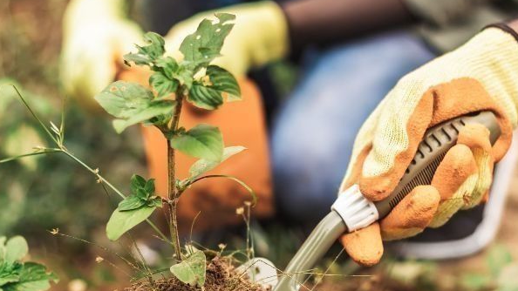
<question>I'd like the distance from the camera to the garden trowel. (in mm)</question>
<answer>683mm</answer>
<question>dist the green leafy plant at (166,120) to the garden trowel at (342,223) in mm?</question>
<answer>134mm</answer>
<question>farther from camera: the green leafy plant at (166,120) or the point at (232,187)?</question>
<answer>The point at (232,187)</answer>
<question>Now determine: the point at (419,4) or the point at (199,63), which is farther from the camera?</question>
<answer>The point at (419,4)</answer>
